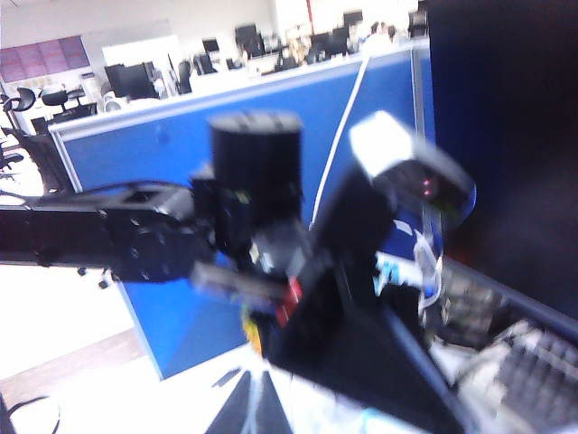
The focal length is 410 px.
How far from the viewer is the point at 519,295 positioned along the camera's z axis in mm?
482

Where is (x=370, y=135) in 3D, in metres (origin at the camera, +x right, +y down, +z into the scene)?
(0.037, -0.039, 0.201)

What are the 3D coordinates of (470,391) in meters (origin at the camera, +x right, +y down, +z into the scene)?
(0.245, 0.245, 0.575)

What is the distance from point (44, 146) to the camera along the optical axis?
2.983 meters

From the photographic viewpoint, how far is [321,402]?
62.1 centimetres

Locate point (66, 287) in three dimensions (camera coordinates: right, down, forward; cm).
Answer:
(-167.9, 52.6, 304.4)

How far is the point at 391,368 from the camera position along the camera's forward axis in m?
0.172

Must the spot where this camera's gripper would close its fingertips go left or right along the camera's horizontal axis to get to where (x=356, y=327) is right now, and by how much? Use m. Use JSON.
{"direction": "right", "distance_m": 0.037}

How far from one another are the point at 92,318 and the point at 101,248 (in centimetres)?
263.2

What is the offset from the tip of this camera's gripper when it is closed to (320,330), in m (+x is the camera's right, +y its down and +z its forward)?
(0.021, 0.017, 0.100)

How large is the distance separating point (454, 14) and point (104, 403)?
0.775 meters

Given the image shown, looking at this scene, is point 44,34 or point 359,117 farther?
point 44,34

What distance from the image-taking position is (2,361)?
2332mm

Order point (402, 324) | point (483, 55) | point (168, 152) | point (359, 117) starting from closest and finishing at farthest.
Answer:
point (402, 324)
point (483, 55)
point (168, 152)
point (359, 117)

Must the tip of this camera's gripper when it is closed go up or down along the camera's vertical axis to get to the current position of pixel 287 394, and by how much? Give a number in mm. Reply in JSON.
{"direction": "down", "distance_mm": 244}

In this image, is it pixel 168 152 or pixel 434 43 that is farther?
pixel 168 152

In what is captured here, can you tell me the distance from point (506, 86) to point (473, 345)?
404 mm

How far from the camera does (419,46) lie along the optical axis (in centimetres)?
69.1

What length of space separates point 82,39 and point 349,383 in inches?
205.63

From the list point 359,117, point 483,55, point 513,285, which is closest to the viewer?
point 483,55

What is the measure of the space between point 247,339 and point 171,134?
1.304 feet

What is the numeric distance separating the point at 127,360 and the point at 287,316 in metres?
2.250

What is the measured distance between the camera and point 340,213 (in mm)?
202

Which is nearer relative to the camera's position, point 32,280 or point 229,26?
point 32,280

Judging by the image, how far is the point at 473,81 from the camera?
43.4 cm

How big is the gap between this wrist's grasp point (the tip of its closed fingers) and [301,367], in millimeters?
100

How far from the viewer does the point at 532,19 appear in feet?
1.175
